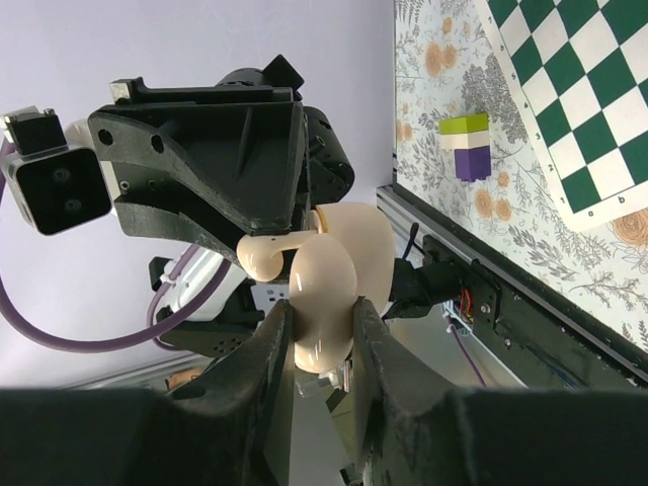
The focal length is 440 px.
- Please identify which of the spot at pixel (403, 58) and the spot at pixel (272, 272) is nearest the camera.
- the spot at pixel (272, 272)
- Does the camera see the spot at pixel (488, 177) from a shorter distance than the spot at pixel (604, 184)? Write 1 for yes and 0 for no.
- 0
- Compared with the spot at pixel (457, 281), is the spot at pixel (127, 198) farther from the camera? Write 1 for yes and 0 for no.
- 0
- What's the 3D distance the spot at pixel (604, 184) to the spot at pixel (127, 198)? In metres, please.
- 0.406 meters
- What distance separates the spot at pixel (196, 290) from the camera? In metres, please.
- 0.415 meters
